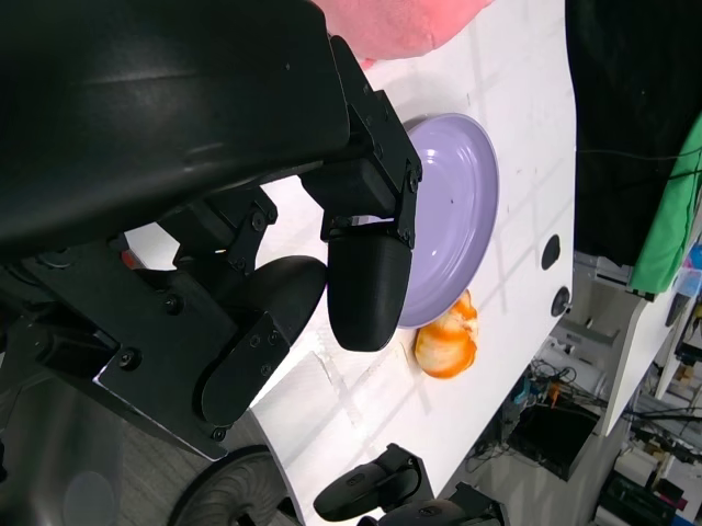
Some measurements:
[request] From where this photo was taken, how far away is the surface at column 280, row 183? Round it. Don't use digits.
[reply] Twenty-nine centimetres.
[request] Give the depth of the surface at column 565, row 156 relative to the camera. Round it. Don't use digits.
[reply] Sixty-one centimetres.
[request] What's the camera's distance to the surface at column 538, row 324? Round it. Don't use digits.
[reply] Seventy-four centimetres.
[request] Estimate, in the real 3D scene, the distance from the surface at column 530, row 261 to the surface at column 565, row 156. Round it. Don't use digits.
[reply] Sixteen centimetres.
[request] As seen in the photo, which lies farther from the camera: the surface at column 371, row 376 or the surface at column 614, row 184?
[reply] The surface at column 614, row 184.
